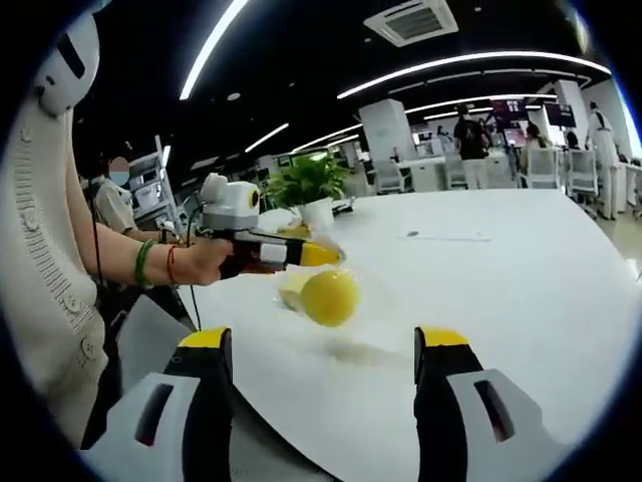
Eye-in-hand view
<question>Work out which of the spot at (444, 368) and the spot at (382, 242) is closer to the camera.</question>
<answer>The spot at (444, 368).</answer>
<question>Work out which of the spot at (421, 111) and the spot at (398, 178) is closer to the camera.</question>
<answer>The spot at (398, 178).</answer>
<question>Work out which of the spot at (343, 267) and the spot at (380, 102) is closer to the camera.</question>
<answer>The spot at (343, 267).</answer>
